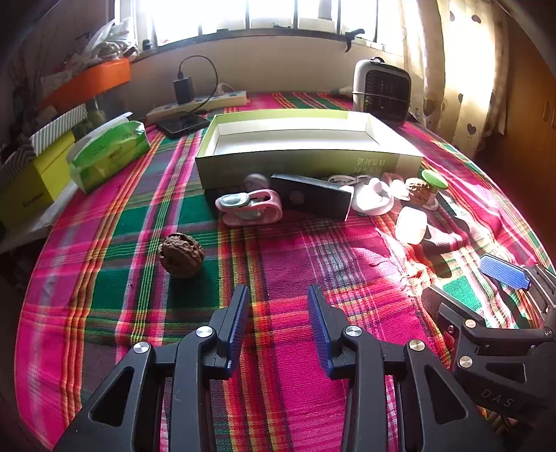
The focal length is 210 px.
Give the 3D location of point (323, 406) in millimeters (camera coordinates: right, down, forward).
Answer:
(23, 87, 82)

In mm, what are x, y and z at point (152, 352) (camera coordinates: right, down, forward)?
(-47, 44, 62)

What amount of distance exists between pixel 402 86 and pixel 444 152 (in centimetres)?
15.1

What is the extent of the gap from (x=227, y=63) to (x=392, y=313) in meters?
0.679

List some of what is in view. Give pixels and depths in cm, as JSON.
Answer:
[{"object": "green tissue pack", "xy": [111, 153], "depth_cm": 22.7}, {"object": "open green box", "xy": [299, 163], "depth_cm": 18.6}, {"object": "small heater", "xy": [382, 90], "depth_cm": 29.3}, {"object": "white holder", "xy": [374, 198], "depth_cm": 16.3}, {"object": "phone", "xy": [182, 124], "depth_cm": 33.1}, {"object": "white jar", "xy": [412, 224], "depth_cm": 13.9}]

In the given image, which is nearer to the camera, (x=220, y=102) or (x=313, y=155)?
(x=313, y=155)

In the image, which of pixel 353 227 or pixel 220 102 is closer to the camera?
pixel 353 227

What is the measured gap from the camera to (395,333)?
107 millimetres

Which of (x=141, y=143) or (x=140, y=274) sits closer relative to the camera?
(x=140, y=274)

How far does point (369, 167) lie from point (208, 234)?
0.167m

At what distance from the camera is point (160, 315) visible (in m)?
0.116

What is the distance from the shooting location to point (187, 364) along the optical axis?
5.8cm

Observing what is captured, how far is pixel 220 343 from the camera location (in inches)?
2.84

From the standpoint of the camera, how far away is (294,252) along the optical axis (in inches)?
5.88

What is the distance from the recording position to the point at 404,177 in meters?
0.207

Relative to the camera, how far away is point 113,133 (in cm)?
23.1

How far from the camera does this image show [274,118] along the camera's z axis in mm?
281

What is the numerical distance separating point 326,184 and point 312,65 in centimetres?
58.7
